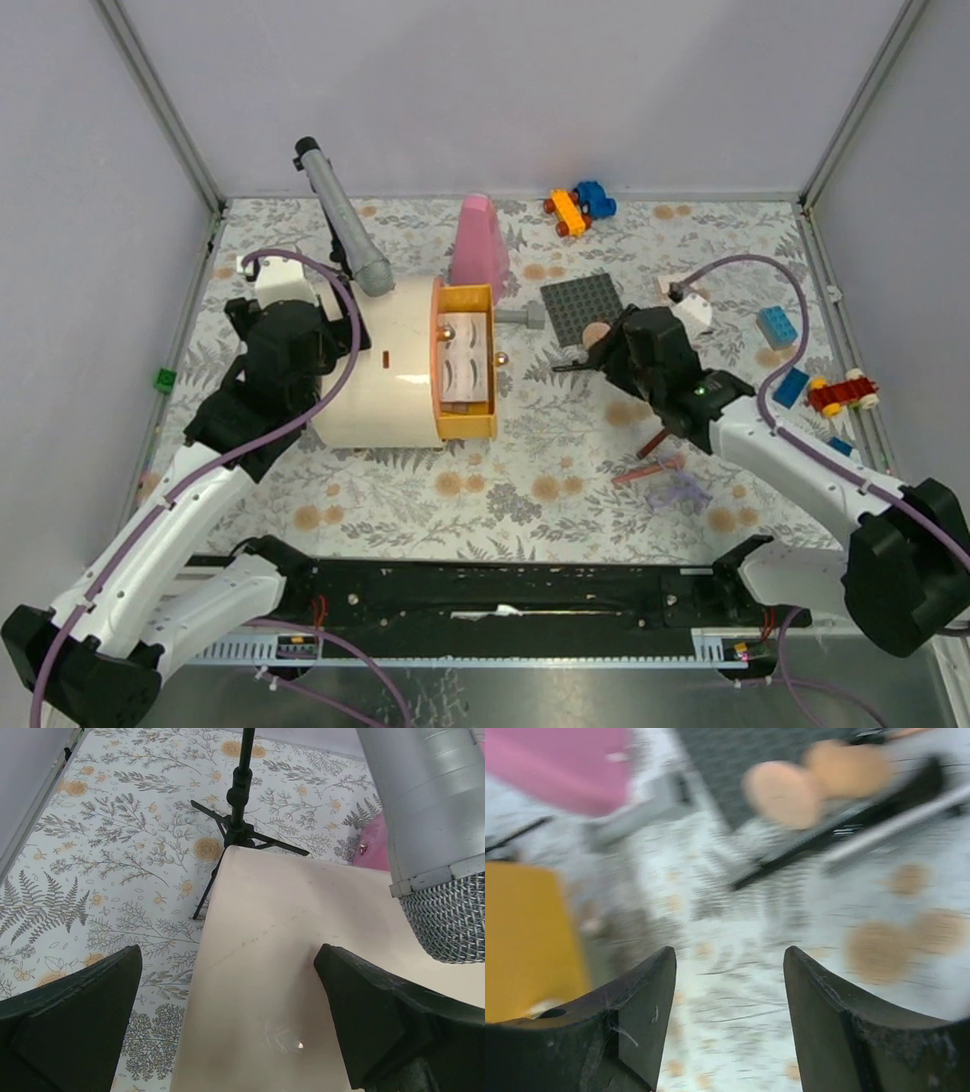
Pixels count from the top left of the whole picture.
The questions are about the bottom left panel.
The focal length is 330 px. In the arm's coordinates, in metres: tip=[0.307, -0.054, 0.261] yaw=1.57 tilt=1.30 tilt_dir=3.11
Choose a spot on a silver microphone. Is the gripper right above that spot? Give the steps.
Silver microphone: pixel (458, 826)
Going straight down, the gripper lands at: (229, 955)
Gap right in the picture ~ 0.067 m
Gap up in the picture ~ 0.023 m
Picture right, in the arm's axes = (cos(yaw), sin(yaw)) = (cos(1.57), sin(1.57)) = (0.001, 1.000)
Picture up, in the arm's axes = (-sin(yaw), cos(yaw)) = (-1.000, 0.001)
Move = gap right * picture right + gap up * picture up = 0.067 * (0.001, 1.000) + 0.023 * (-1.000, 0.001) = (-0.023, 0.067) m
Target = tip + move = (0.307, -0.054) + (-0.023, 0.067) = (0.284, 0.013) m
Length of the move = sqrt((-0.023)**2 + 0.067**2) = 0.071 m
Lined up (within 0.02 m)? 0.071 >= 0.02, so no
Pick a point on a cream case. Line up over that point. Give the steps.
Cream case: pixel (276, 955)
Going straight down, the gripper lands at: (229, 955)
Gap right in the picture ~ 0.022 m
Gap up in the picture ~ 0.000 m
Picture right, in the arm's axes = (cos(yaw), sin(yaw)) = (cos(1.57), sin(1.57)) = (0.001, 1.000)
Picture up, in the arm's axes = (-sin(yaw), cos(yaw)) = (-1.000, 0.001)
Move = gap right * picture right + gap up * picture up = 0.022 * (0.001, 1.000) + 0.000 * (-1.000, 0.001) = (0.000, 0.022) m
Target = tip + move = (0.307, -0.054) + (0.000, 0.022) = (0.307, -0.032) m
Length of the move = sqrt(0.000**2 + 0.022**2) = 0.022 m
Already lined up (within 0.02 m)? 0.022 >= 0.02, so no
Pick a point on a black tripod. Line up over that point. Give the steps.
Black tripod: pixel (239, 809)
Going straight down, the gripper lands at: (229, 955)
Gap right in the picture ~ 0.020 m
Gap up in the picture ~ 0.207 m
Picture right, in the arm's axes = (cos(yaw), sin(yaw)) = (cos(1.57), sin(1.57)) = (0.001, 1.000)
Picture up, in the arm's axes = (-sin(yaw), cos(yaw)) = (-1.000, 0.001)
Move = gap right * picture right + gap up * picture up = 0.020 * (0.001, 1.000) + 0.207 * (-1.000, 0.001) = (-0.207, 0.020) m
Target = tip + move = (0.307, -0.054) + (-0.207, 0.020) = (0.100, -0.034) m
Length of the move = sqrt((-0.207)**2 + 0.020**2) = 0.208 m
Already lined up (within 0.02 m)? 0.208 >= 0.02, so no
